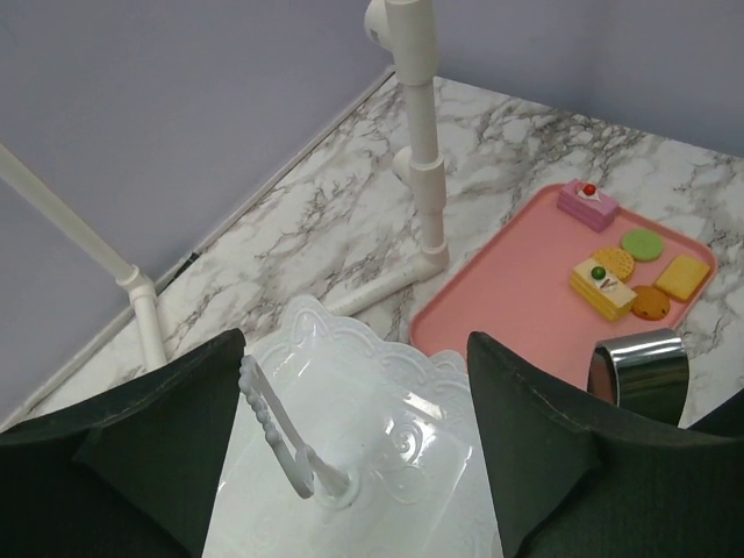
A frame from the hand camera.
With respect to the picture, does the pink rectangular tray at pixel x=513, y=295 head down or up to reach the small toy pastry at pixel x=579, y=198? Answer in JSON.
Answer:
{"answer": "up"}
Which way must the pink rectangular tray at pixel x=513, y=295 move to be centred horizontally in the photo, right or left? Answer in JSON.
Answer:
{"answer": "left"}
